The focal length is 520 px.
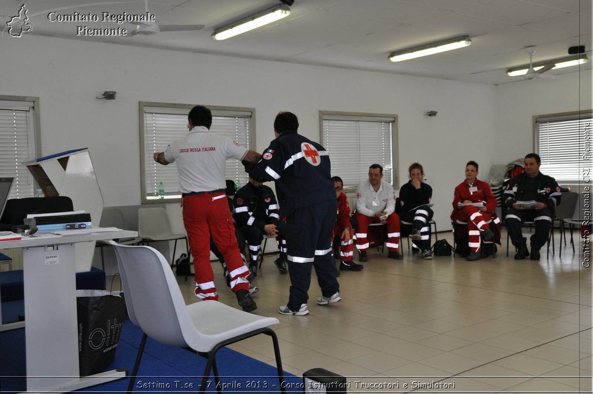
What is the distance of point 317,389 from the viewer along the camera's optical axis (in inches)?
87.6

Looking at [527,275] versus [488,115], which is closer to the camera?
[527,275]

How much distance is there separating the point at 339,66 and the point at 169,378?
669 cm

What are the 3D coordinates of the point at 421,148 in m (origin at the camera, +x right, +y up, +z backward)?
(2.34, 0.90, -9.69)

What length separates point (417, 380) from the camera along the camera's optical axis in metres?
2.84

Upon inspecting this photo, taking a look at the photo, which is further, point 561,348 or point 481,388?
point 561,348

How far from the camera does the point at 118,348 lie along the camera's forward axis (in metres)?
3.40

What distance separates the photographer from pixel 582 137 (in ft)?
31.7

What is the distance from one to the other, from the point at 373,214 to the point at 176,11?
3497mm

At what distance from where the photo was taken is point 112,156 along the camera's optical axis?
657 centimetres

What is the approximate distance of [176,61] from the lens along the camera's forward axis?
23.1 feet

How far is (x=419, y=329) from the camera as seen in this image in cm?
382

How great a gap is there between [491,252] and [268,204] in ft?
10.9

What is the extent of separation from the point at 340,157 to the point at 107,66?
160 inches

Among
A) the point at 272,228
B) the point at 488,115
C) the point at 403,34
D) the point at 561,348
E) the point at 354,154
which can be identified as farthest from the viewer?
the point at 488,115

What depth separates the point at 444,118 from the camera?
32.9 ft

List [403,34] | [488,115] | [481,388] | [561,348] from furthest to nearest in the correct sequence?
[488,115] → [403,34] → [561,348] → [481,388]

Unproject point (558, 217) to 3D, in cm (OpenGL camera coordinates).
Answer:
(373, -30, -737)

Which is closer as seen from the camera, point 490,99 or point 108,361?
point 108,361

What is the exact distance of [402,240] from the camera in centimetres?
902

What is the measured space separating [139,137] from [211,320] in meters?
4.85

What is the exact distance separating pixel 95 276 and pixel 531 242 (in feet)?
17.7

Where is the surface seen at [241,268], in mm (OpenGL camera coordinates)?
(-472, -613, -4430)
